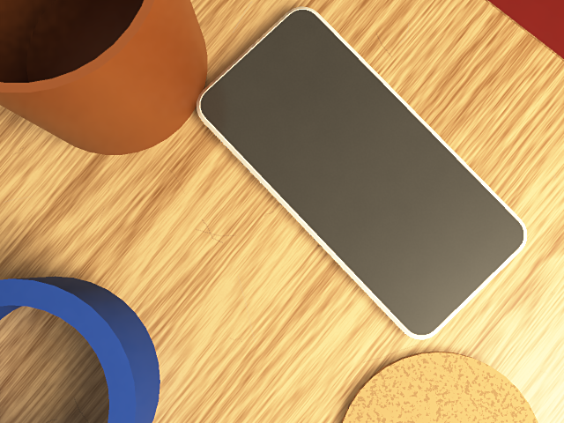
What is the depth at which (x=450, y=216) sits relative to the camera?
0.954 feet

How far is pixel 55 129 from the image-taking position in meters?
0.247

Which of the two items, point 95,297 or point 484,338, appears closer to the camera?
point 95,297

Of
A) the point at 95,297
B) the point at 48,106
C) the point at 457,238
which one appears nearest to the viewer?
the point at 48,106

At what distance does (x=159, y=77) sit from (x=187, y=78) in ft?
0.106

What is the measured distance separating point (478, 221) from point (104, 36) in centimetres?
19.1

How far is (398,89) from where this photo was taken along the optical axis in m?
0.304

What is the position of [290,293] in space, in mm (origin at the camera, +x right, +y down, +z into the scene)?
(4, 37, 296)

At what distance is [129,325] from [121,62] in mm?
120

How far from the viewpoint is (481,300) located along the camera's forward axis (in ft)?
0.971

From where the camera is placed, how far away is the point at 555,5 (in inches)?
42.52

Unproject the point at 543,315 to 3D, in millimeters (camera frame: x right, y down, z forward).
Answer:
(119, 47, 295)

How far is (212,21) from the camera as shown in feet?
1.007

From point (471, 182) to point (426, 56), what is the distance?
64 mm

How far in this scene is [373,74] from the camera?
0.972 feet

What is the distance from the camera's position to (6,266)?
298mm

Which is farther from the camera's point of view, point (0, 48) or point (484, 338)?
point (484, 338)
